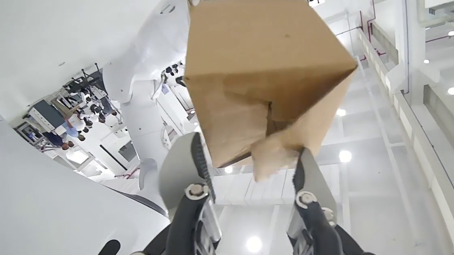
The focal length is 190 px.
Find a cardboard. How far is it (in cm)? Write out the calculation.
Pixel: (267, 77)
Opposite edges: (185, 81), (344, 95)
Size in pixels = √((344 - 185)² + (95 - 81)²) = 160 px
Physical size ≈ 8.3 cm
Distance = focal length × physical size / size in pixels = 190 × 8.3 / 160 = 9.9 cm
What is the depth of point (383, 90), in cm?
663.6
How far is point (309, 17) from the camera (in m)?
0.12
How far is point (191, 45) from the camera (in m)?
0.10
